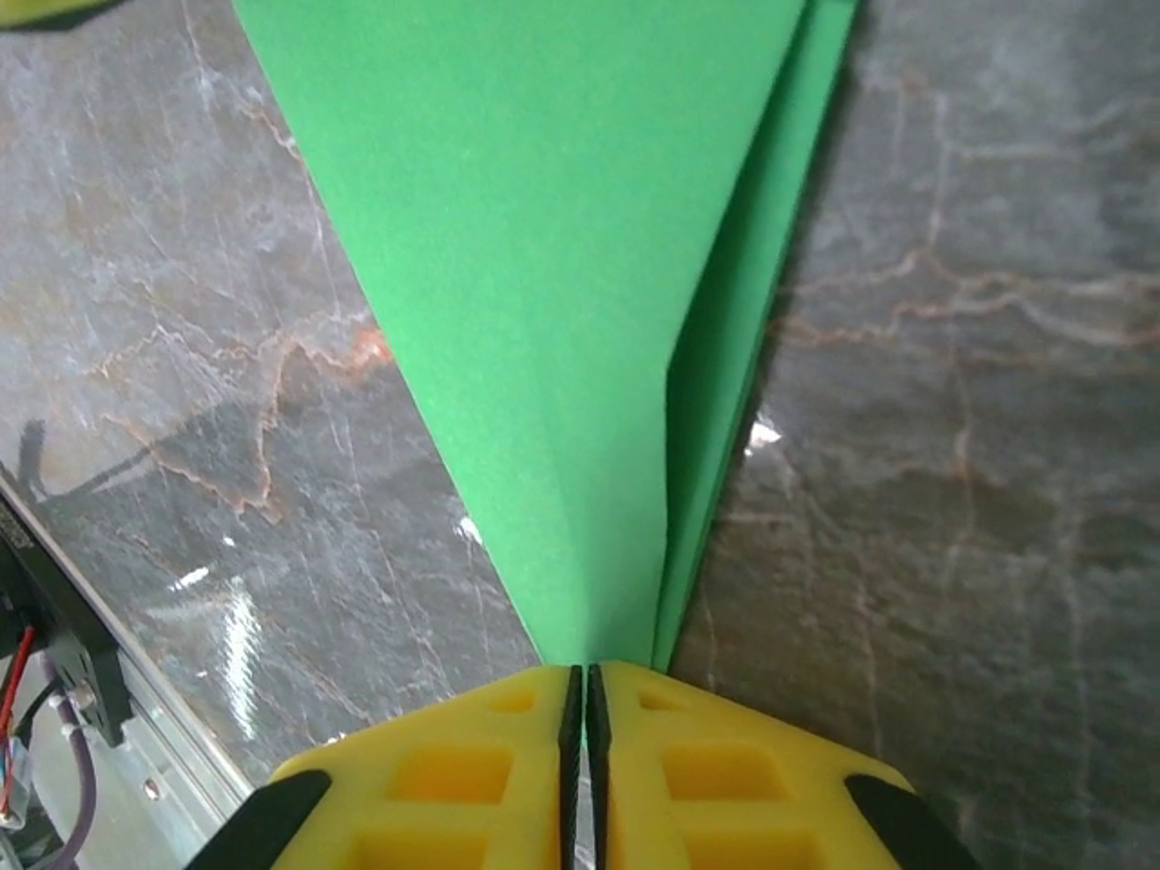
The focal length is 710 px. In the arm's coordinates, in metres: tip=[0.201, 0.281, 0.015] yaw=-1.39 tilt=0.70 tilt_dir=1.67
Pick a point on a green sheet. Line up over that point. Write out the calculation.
Green sheet: at (557, 182)
Spot straight below the gripper: (598, 688)
Error right in the image ≈ -0.006 m
Error up in the image ≈ 0.064 m
Image right, in the arm's axes = (cos(yaw), sin(yaw)) = (cos(-1.39), sin(-1.39)) = (0.180, -0.984)
Image up, in the arm's axes = (-sin(yaw), cos(yaw)) = (0.984, 0.180)
Move = error right × image right + error up × image up = -0.006 × (0.180, -0.984) + 0.064 × (0.984, 0.180) = (0.062, 0.017) m
Goal = tip + move = (0.201, 0.281) + (0.062, 0.017) = (0.263, 0.298) m
Length of the move = √(0.062² + 0.017²) = 0.064 m
Already lined up (within 0.02 m)? 0.064 ≥ 0.02, so no
